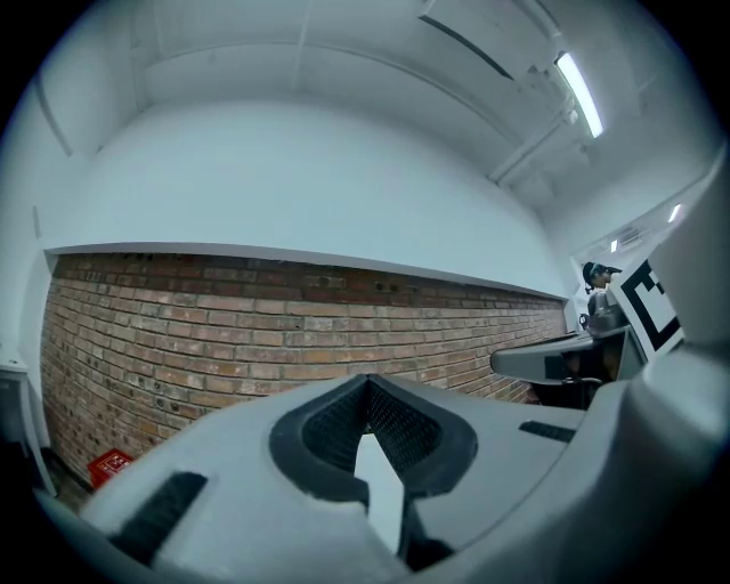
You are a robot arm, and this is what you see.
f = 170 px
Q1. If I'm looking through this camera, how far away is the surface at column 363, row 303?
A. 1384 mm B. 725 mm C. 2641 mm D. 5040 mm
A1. B

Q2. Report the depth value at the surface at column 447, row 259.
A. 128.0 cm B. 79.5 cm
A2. B

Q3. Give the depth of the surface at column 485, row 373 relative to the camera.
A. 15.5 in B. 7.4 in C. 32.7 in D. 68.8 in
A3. C

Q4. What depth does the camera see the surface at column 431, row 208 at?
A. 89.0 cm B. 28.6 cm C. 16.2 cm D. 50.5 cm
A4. A

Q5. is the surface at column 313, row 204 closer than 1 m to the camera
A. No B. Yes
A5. B

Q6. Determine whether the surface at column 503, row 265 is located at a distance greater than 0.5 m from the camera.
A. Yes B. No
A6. A

